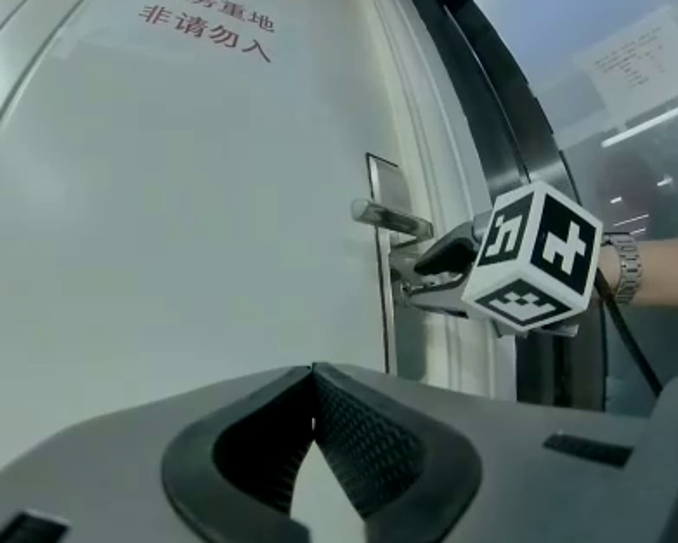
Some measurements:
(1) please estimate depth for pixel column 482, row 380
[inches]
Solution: 14.6 inches
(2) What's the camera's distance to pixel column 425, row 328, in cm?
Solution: 36.3 centimeters
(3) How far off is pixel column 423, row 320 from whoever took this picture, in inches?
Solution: 14.3 inches
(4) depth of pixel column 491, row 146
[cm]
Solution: 59.0 centimeters
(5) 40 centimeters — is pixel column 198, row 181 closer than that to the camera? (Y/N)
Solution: Y
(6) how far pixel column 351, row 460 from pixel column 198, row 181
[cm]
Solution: 23.8 centimeters
